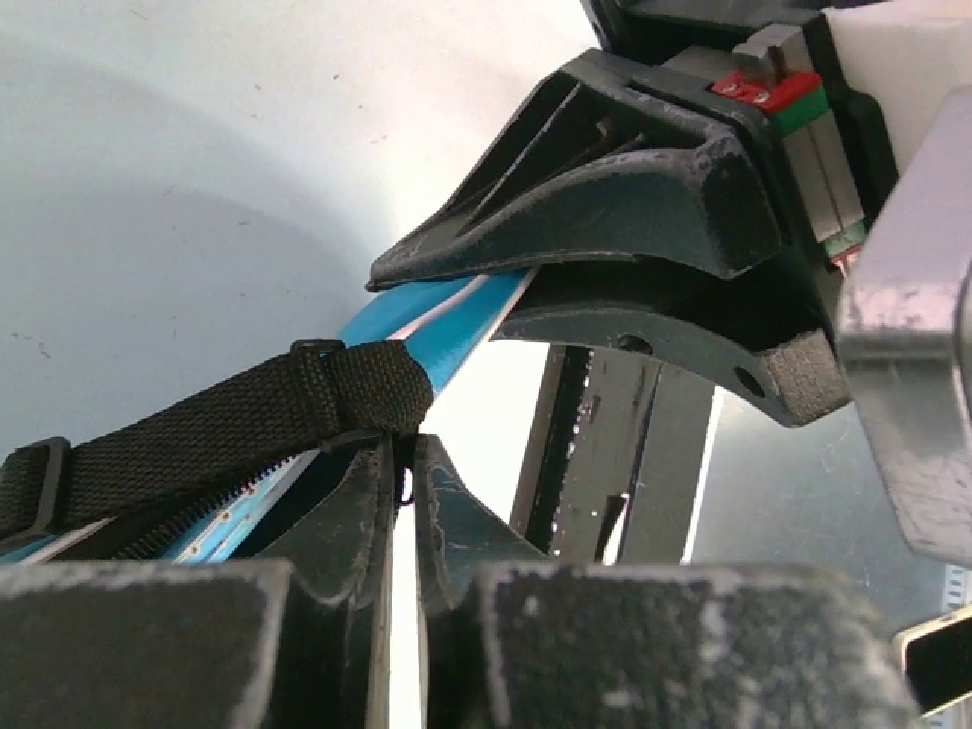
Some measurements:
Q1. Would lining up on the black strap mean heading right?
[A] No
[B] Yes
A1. [A] No

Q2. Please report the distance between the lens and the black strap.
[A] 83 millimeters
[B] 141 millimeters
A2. [B] 141 millimeters

